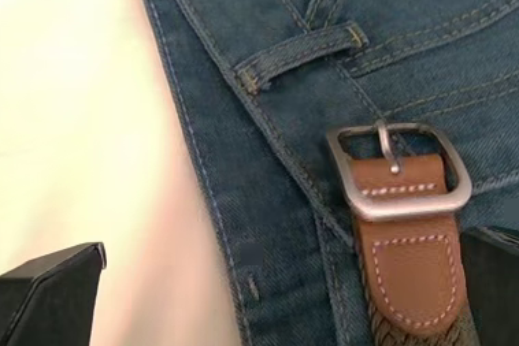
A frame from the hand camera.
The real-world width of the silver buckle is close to 0.036 meters.
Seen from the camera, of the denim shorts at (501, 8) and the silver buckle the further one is the denim shorts.
